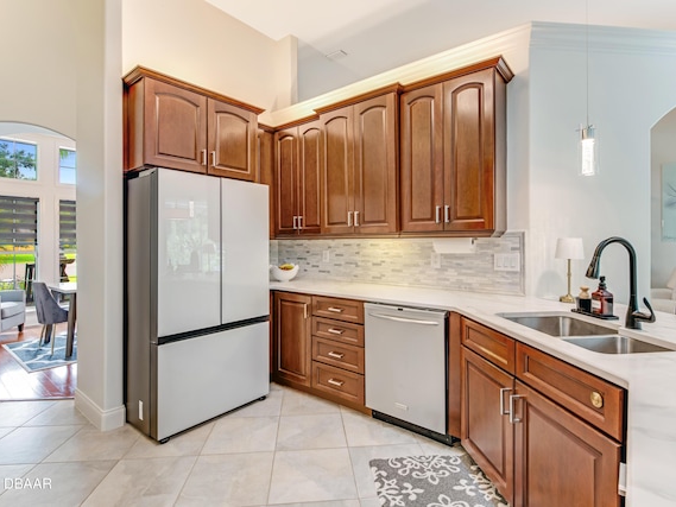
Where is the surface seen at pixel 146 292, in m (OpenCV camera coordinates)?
(-1.25, 0.26, 2.30)

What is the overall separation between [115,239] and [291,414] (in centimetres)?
180

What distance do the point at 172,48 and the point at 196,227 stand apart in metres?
1.70

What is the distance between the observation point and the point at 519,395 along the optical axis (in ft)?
5.02

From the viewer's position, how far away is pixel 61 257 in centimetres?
599

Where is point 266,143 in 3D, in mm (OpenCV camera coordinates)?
(-722, -1118, 3565)

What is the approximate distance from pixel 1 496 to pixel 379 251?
2.88 metres

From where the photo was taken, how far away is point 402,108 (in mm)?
2684

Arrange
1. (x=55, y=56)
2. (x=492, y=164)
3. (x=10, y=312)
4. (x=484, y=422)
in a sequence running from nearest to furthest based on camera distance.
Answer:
(x=484, y=422) → (x=492, y=164) → (x=55, y=56) → (x=10, y=312)

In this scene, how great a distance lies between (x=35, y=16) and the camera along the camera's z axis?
2.78 meters

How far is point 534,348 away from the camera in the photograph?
1.45m

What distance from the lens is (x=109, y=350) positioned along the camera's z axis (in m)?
2.46

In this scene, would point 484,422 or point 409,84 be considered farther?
point 409,84

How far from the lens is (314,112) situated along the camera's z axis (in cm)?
333

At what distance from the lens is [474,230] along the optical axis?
240cm

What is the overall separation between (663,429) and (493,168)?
1.77 metres

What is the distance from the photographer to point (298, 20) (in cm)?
344

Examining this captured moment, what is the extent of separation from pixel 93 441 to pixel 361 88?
10.9 feet

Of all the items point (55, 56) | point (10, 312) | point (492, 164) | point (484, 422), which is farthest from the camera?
point (10, 312)

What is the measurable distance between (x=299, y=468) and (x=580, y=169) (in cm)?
230

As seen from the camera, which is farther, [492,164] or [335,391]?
[335,391]

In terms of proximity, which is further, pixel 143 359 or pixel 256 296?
pixel 256 296

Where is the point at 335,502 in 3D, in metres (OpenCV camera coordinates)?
(-0.01, 1.24, 1.75)
